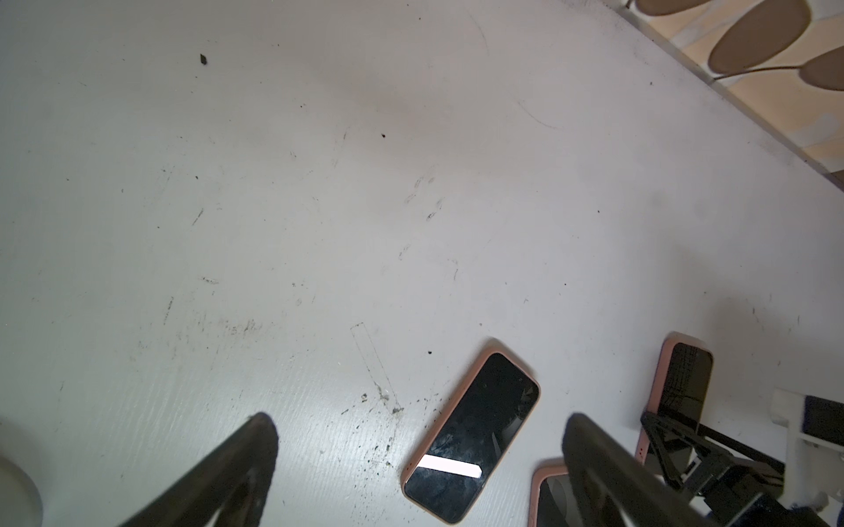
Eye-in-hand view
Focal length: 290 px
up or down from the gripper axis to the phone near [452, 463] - Down
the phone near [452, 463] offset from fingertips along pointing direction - 10.5 cm
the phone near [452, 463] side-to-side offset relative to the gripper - Right: 3.2 cm
